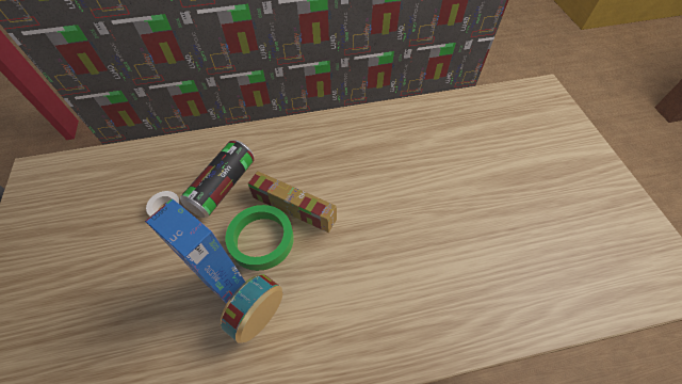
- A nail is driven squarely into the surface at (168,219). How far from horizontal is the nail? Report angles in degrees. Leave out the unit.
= 90
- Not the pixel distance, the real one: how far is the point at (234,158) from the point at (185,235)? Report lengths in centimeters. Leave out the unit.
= 26.1
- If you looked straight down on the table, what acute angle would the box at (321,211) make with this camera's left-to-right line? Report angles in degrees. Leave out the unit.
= 27
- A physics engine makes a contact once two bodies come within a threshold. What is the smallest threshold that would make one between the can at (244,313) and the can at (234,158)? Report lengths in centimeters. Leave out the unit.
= 15.0
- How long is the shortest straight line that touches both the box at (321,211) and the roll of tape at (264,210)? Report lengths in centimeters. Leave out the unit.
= 0.8
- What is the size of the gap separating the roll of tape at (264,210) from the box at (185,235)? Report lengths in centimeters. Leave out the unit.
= 1.7
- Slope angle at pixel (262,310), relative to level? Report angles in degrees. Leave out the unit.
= 90
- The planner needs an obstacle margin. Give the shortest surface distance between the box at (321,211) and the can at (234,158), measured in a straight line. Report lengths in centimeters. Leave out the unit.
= 3.3
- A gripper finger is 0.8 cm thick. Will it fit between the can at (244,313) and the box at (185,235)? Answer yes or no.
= yes
